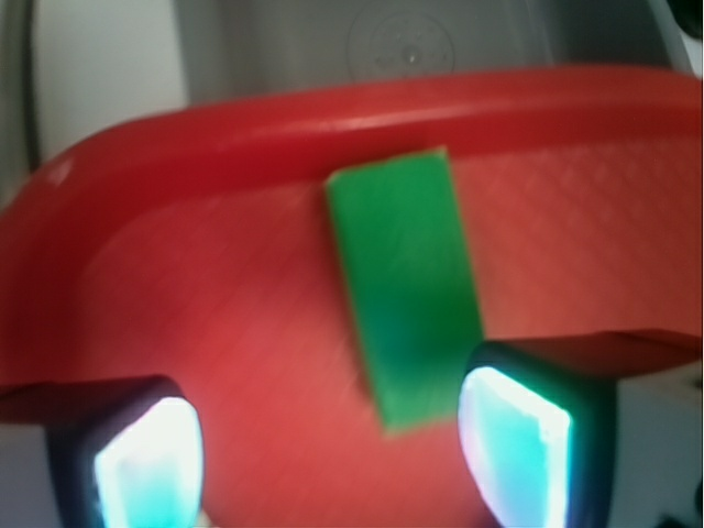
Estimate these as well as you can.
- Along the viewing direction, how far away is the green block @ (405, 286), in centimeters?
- about 9.4 centimeters
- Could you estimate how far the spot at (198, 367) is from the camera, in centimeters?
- about 10.3 centimeters
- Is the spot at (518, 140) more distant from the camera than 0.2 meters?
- no
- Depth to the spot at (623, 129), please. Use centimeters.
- about 10.9 centimeters
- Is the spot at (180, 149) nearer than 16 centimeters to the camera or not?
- yes
